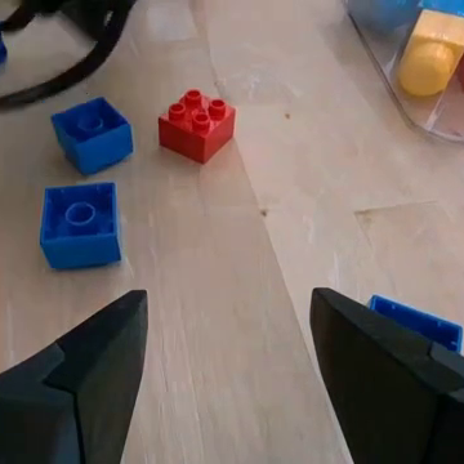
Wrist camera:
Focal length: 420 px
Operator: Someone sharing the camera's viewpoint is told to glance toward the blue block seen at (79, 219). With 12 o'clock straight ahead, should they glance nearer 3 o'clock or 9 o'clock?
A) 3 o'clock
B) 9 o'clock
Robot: B
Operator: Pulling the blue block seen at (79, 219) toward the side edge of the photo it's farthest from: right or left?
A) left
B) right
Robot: B
